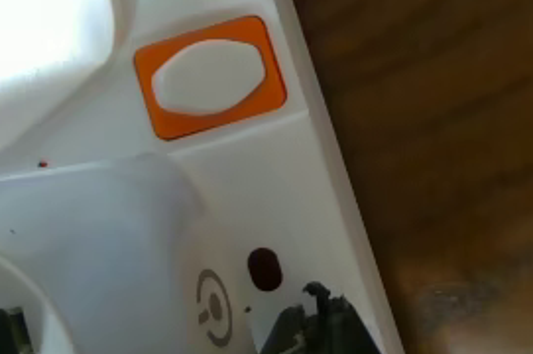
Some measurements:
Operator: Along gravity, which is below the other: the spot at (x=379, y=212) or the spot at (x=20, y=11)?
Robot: The spot at (x=379, y=212).
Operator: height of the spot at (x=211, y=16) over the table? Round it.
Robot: 0.02m.
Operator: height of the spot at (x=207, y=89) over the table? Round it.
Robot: 0.02m.
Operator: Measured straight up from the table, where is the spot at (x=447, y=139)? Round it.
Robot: 0.00m.
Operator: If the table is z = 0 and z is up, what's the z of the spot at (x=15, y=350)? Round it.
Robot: 0.06m.
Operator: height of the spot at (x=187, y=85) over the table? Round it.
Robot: 0.02m.
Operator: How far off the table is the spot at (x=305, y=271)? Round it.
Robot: 0.02m.
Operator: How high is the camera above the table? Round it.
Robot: 0.12m.
